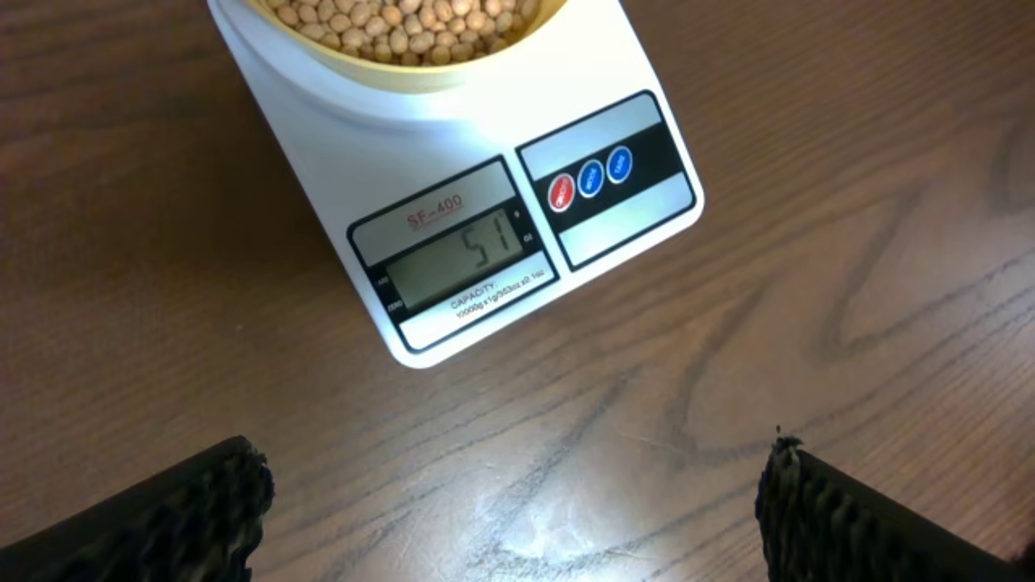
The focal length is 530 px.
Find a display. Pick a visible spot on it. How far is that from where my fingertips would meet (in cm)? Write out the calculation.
Where the fingertips would meet: at (516, 477), depth ≈ 9.5 cm
Display: at (447, 264), depth ≈ 20.4 cm
Ahead = object depth - fingertip depth = 20.4 - 9.5 = 10.9 cm
Right of the fingertips ≈ -2.8 cm
Down from the fingertips ≈ -4.4 cm
Distance = sqrt(ahead^2 + right^2 + down^2) = sqrt(10.9^2 + (-2.8)^2 + (-4.4)^2) = 12.1 cm
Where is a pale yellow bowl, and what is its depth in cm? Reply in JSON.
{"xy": [393, 78], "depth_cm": 16.3}
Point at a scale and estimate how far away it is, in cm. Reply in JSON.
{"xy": [497, 185], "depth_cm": 20.7}
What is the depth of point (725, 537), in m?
0.242
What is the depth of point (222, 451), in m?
0.085
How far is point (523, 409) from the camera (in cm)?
22.5
